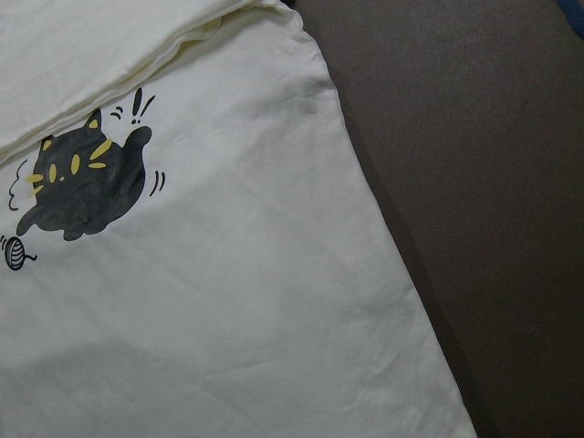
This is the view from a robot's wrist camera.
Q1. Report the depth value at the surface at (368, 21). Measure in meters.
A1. 0.296

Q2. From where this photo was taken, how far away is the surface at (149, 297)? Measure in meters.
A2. 0.319

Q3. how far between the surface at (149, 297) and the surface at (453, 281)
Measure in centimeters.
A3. 21.6

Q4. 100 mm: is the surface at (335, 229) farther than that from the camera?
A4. yes

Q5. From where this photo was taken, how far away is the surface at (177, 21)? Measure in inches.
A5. 13.8

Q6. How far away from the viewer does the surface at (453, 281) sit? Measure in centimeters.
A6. 23.8

